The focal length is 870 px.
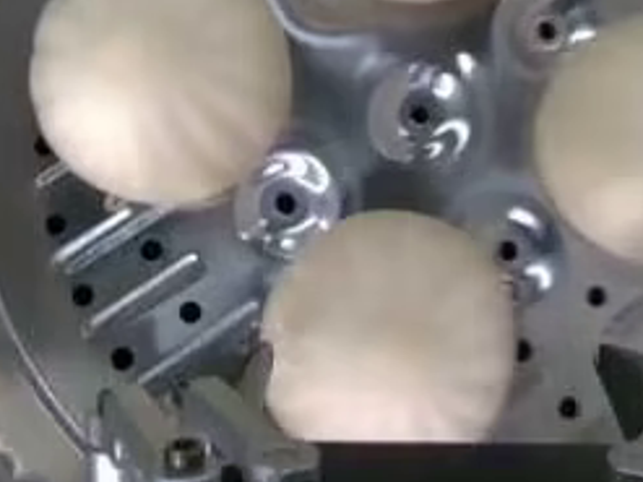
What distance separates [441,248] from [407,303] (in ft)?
0.064

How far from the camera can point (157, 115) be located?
240mm

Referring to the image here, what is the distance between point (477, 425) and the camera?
249 mm

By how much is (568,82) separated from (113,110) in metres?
0.134

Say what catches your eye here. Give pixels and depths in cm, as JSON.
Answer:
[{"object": "tray", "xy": [415, 108], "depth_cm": 27.8}]

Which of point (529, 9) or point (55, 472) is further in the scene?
point (529, 9)

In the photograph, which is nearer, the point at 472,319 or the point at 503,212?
the point at 472,319

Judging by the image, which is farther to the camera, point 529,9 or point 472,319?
point 529,9

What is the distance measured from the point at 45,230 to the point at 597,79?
17.5cm

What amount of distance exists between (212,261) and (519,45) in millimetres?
122

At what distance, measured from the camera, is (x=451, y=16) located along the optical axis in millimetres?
277

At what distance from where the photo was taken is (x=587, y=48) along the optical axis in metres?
0.255

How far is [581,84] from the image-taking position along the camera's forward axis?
9.85 inches

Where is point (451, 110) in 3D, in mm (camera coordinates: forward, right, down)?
(277, 43, -43)

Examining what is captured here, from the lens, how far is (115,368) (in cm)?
27.8

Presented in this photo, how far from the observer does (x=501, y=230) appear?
0.908 feet

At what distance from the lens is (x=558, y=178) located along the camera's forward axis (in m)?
0.260

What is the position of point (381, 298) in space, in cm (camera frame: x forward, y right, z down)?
(23.8, 1.7, 1.5)
